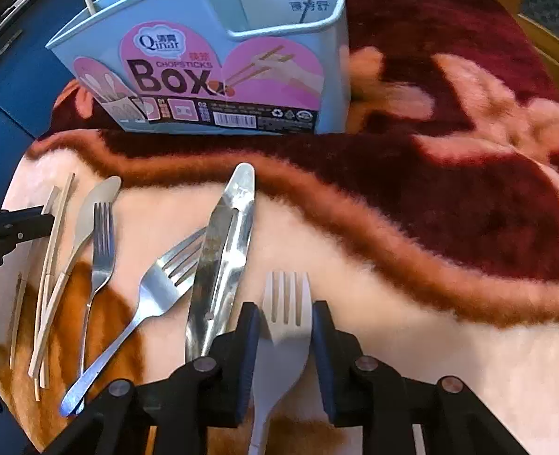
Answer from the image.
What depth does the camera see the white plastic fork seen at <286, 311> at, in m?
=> ~0.115 m
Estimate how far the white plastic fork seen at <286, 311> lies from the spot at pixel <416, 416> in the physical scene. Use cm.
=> ~6.8 cm
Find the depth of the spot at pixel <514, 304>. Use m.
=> ~0.097 m
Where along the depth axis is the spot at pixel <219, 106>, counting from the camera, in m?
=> ~0.151 m
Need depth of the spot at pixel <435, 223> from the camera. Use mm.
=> ~121 mm
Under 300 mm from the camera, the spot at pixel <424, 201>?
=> yes
